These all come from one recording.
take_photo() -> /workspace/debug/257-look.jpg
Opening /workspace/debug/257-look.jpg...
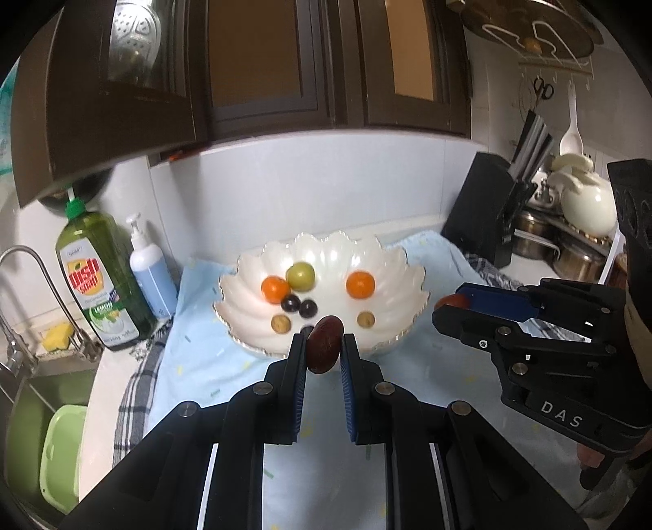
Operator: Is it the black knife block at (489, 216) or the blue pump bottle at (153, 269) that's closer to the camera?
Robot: The blue pump bottle sits closer.
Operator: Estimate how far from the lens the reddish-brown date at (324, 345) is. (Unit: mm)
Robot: Roughly 116 millimeters.
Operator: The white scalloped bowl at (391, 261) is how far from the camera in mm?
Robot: Depth: 381 millimeters.
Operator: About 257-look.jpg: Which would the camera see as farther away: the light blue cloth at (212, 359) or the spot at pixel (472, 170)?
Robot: That would be the spot at pixel (472, 170).
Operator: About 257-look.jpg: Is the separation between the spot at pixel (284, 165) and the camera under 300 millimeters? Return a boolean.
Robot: false
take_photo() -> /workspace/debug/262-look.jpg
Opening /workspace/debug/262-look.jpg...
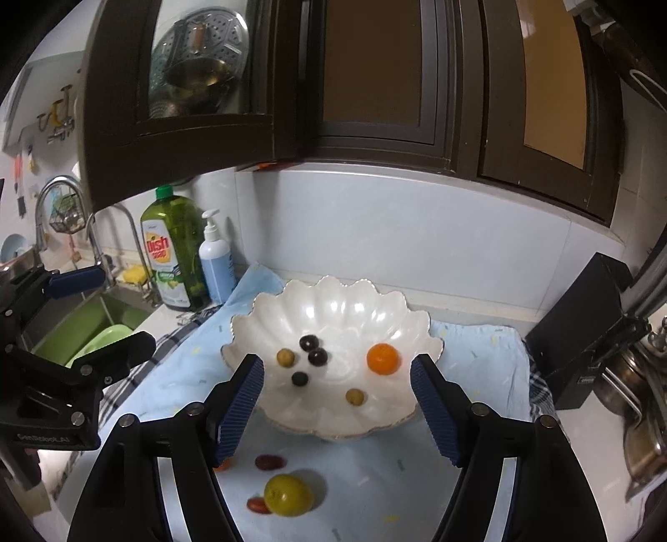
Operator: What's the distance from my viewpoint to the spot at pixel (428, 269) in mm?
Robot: Around 407 millimeters.
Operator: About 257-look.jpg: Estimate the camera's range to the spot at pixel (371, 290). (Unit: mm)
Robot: About 371 millimeters.
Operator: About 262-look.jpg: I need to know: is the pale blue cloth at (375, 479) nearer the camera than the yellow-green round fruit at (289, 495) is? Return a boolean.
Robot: false
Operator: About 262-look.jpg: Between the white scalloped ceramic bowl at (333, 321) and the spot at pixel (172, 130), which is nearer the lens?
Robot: The spot at pixel (172, 130).
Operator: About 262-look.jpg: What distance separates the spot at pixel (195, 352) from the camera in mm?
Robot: I'd estimate 356 millimeters.
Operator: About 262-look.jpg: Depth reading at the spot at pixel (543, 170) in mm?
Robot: 312 millimeters or so.
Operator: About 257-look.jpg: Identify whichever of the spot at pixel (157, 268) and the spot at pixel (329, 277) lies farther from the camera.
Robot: The spot at pixel (329, 277), it's more distant.
